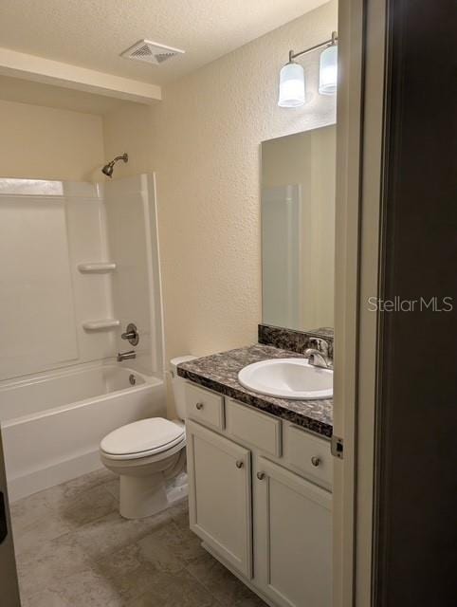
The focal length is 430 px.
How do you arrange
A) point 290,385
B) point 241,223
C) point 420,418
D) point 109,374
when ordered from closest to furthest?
1. point 420,418
2. point 290,385
3. point 241,223
4. point 109,374

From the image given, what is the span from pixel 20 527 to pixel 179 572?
930 mm

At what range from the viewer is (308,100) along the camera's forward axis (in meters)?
1.86

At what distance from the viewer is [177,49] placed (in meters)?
2.15

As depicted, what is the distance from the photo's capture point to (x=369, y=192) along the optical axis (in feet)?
2.65

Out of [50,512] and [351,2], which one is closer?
[351,2]

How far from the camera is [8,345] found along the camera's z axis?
3.06m

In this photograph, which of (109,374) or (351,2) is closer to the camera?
(351,2)

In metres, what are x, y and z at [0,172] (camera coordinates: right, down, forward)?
(-1.60, -0.92, 3.02)

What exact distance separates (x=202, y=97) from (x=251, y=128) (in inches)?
18.8

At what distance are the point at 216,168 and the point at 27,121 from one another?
1.63m

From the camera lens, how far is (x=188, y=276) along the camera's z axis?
2.71 m

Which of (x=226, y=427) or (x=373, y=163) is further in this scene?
(x=226, y=427)

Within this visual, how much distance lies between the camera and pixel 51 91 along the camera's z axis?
110 inches

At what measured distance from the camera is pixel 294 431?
54.5 inches

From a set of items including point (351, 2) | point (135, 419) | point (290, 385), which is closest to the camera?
point (351, 2)

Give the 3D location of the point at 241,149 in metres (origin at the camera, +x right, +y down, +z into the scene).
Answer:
(0.07, -0.79, 2.22)

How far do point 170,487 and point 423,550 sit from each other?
169cm

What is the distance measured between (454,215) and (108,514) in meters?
2.22

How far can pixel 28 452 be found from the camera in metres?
2.52

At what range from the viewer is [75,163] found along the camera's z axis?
334 cm

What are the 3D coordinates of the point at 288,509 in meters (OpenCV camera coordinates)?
(0.20, 0.70, 1.45)

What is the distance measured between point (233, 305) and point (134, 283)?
110cm
